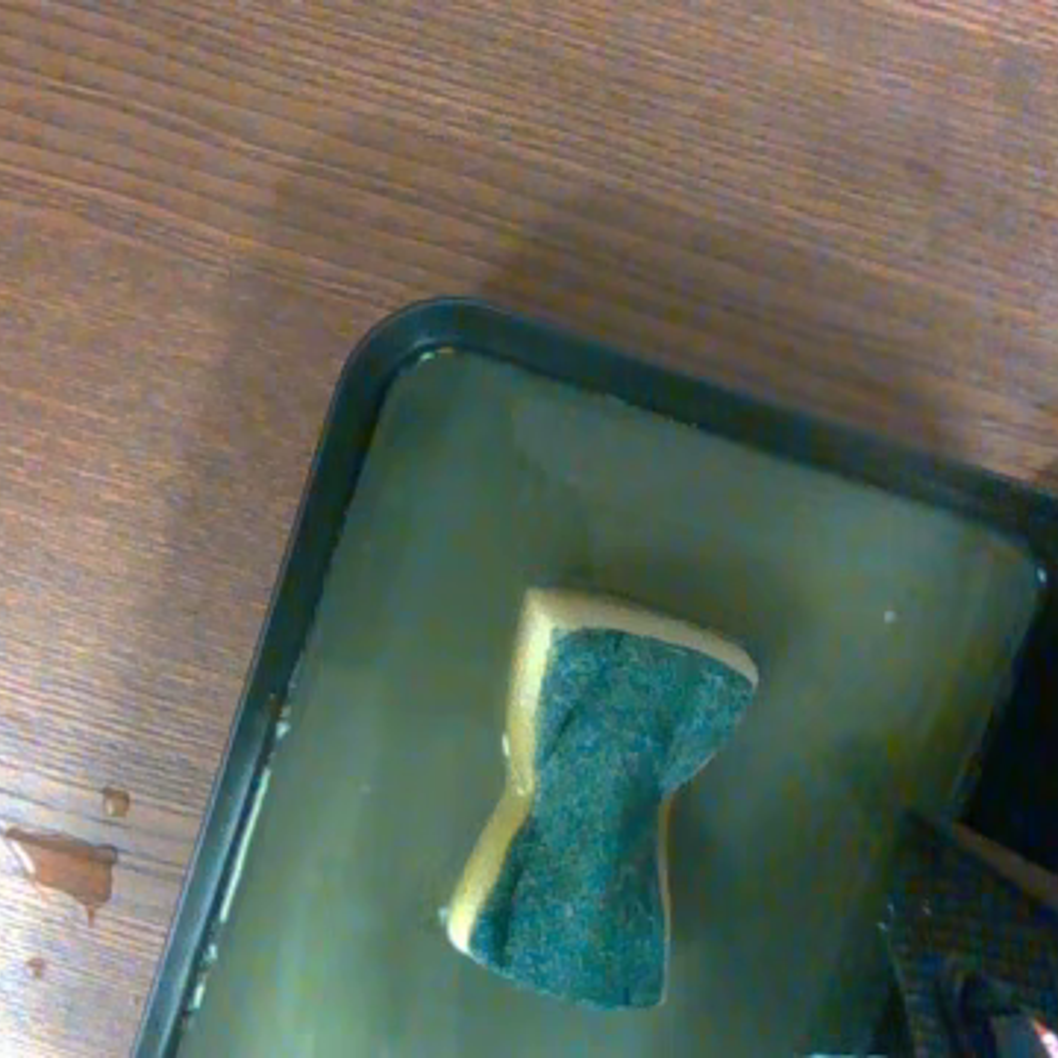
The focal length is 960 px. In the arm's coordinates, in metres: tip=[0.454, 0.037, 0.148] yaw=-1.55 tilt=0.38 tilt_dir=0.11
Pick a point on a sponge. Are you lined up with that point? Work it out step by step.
Sponge: at (630, 686)
Where the gripper would land: (437, 617)
Error right in the picture ≈ 0.045 m
Error up in the picture ≈ -0.011 m
Picture right, in the arm's axes = (cos(yaw), sin(yaw)) = (cos(-1.55), sin(-1.55)) = (0.021, -1.000)
Picture up, in the arm's axes = (-sin(yaw), cos(yaw)) = (1.000, 0.021)
Move = error right · picture right + error up · picture up = 0.045 · (0.021, -1.000) + (-0.011) · (1.000, 0.021) = (-0.010, -0.045) m
Target = tip + move = (0.454, 0.037) + (-0.010, -0.045) = (0.444, -0.008) m
Distance to move = √((-0.010)² + (-0.045)²) = 0.046 m
Lined up (within 0.02 m)? 0.046 ≥ 0.02, so no
